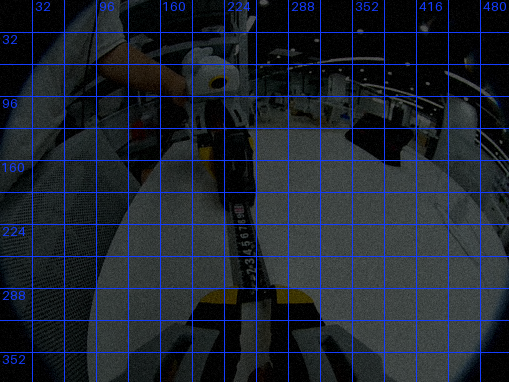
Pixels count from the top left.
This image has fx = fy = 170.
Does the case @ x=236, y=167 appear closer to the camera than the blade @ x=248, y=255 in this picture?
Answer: No
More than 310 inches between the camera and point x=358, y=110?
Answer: No
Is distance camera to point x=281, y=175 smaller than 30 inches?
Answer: Yes
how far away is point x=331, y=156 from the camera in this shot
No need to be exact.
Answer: 14 inches or so.
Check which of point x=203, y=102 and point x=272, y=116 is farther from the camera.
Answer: My answer is point x=272, y=116.
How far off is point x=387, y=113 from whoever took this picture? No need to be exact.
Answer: Looks like 140 inches.
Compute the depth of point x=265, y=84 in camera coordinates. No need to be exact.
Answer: Depth: 179 inches.
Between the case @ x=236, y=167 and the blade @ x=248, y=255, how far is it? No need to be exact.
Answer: Looks like 4 inches.
